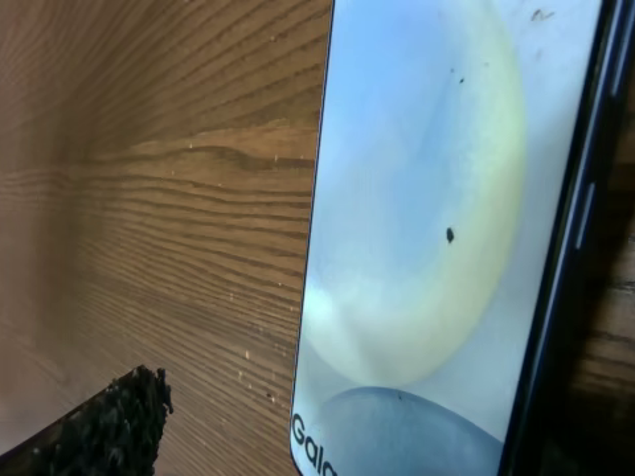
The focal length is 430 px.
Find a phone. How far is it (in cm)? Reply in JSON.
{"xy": [474, 91], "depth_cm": 8.6}
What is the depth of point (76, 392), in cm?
31.5
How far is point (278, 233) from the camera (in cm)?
14.6
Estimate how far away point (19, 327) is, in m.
0.431
